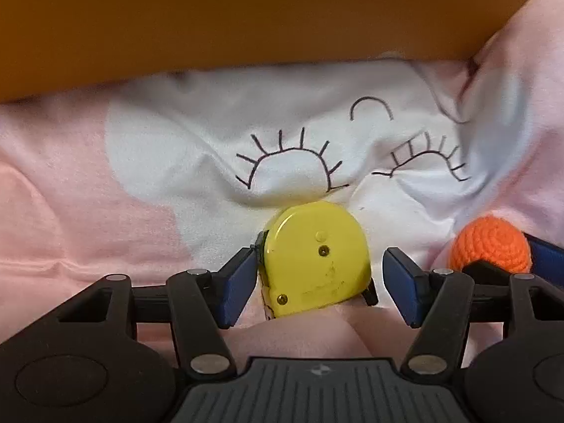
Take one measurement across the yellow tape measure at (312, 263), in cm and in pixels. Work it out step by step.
Real span ≈ 4.4 cm
Edges: (301, 204), (322, 308)
Span in pixels = √((322 − 301)² + (308 − 204)²) = 106 px
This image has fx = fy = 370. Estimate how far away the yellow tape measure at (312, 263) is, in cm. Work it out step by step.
Depth = focal length × real span ÷ span in pixels = 370 × 4.4 ÷ 106 = 15.4 cm
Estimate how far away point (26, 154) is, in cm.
12.0
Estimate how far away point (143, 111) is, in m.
0.15
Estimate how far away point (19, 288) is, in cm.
10.7
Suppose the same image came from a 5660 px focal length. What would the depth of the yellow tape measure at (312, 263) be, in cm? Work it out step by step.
Depth = focal length × real span ÷ span in pixels = 5660 × 4.4 ÷ 106 = 234.9 cm
